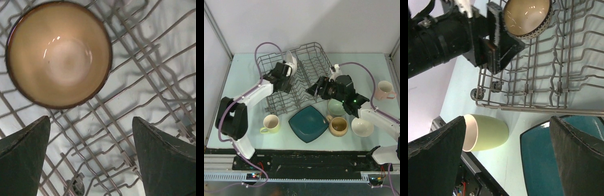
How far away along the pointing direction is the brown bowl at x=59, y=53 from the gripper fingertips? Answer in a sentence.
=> Ignoring sideways offset, the brown bowl at x=59, y=53 is ahead of the fingertips along the tool axis by 11.5 centimetres.
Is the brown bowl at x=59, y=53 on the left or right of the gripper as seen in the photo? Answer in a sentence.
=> Relative to the end effector, the brown bowl at x=59, y=53 falls on the left.
